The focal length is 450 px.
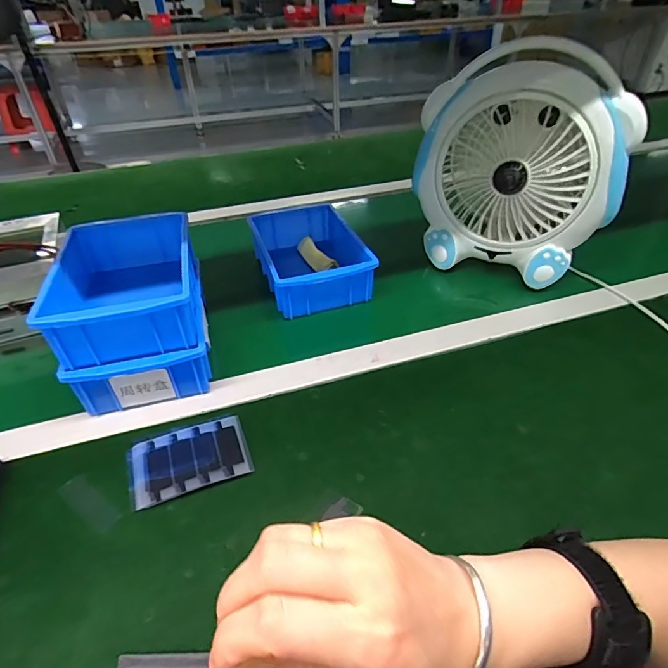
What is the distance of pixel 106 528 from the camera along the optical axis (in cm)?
37.2

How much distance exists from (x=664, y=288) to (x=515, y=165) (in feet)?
1.787

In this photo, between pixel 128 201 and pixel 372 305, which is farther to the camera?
pixel 128 201

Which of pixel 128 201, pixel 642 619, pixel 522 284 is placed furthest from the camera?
pixel 128 201

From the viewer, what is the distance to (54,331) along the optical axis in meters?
0.397

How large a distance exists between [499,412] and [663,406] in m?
0.175

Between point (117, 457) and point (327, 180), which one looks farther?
point (327, 180)

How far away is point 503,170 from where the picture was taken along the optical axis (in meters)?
0.577

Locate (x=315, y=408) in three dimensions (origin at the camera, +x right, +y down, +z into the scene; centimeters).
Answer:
(-1.9, 7.7, 46.8)

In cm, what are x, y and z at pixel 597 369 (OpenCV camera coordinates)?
(30.1, 4.0, 51.2)

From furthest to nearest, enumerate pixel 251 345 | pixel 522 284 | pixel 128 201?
1. pixel 128 201
2. pixel 251 345
3. pixel 522 284

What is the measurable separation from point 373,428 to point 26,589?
303mm

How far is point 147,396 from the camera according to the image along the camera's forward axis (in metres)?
0.465

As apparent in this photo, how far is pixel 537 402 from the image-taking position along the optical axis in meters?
0.474

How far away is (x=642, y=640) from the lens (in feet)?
0.732

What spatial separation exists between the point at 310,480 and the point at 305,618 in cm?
24.4

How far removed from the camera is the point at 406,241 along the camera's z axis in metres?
0.724

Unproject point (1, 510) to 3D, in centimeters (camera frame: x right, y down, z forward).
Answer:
(-27.9, 14.8, 38.3)

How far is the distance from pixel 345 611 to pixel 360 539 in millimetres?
31

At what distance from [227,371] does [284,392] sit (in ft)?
0.870

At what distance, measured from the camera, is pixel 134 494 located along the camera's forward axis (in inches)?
15.47

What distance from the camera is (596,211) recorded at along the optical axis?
0.593 m

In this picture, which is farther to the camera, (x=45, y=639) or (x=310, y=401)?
(x=310, y=401)
